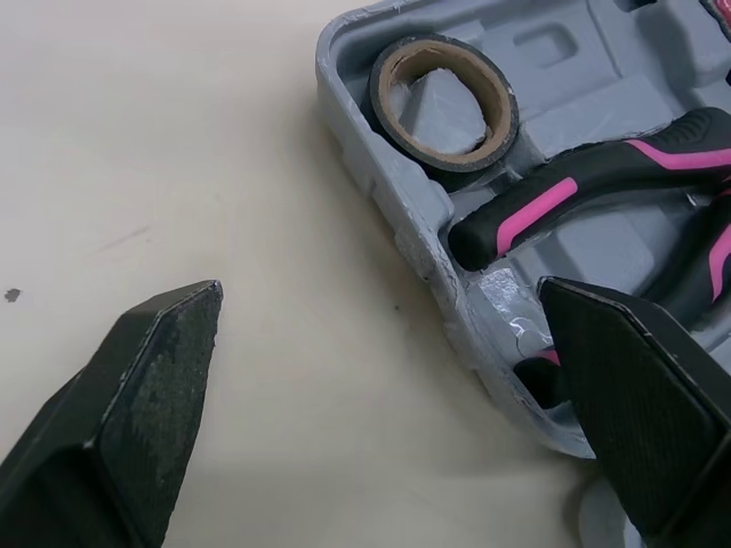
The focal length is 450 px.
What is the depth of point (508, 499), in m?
0.109
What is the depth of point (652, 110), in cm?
13.4
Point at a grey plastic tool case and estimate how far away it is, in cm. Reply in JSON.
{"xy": [597, 69], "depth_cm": 13.8}
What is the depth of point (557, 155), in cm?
12.1
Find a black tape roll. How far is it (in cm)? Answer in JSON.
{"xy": [409, 57], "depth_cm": 11.7}
